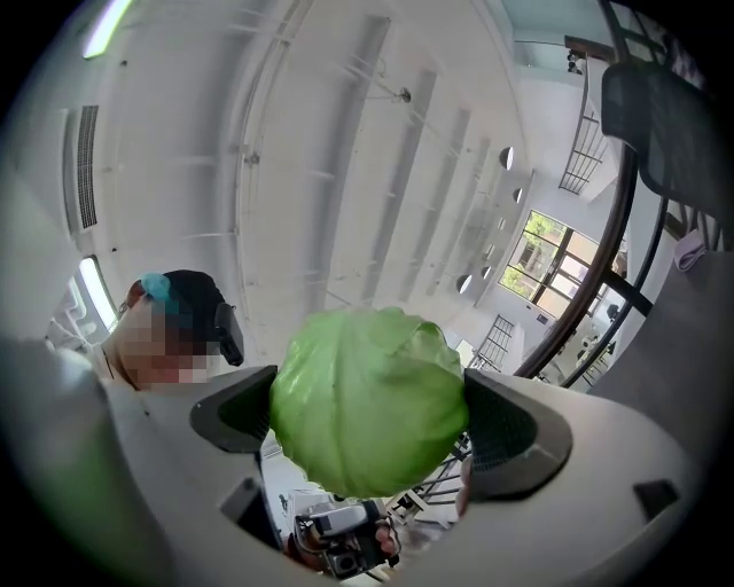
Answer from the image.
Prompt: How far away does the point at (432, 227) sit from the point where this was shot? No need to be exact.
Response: That's 4.07 meters.

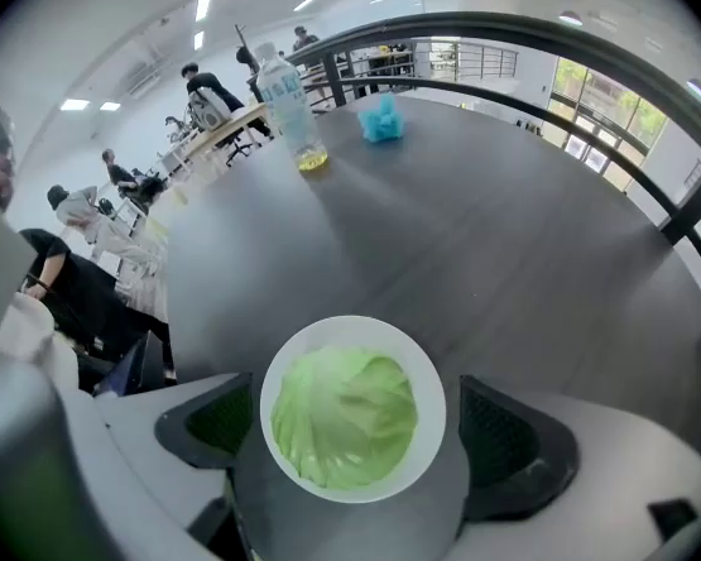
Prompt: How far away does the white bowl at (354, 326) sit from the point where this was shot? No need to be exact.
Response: That's 0.15 meters.

